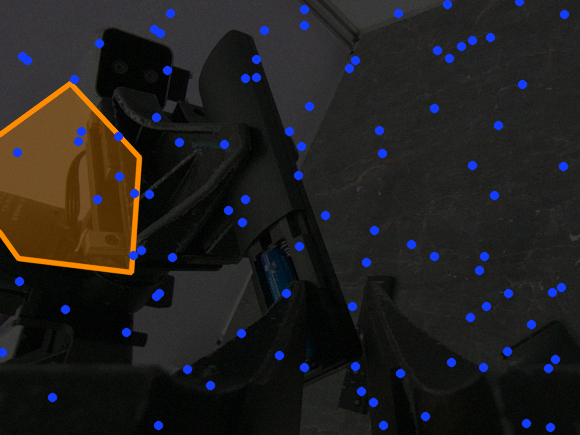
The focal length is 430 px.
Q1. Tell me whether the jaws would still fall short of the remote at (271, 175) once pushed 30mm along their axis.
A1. Yes

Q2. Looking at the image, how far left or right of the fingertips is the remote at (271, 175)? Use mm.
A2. Left by 24mm

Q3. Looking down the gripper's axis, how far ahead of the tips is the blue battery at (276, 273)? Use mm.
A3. 10mm

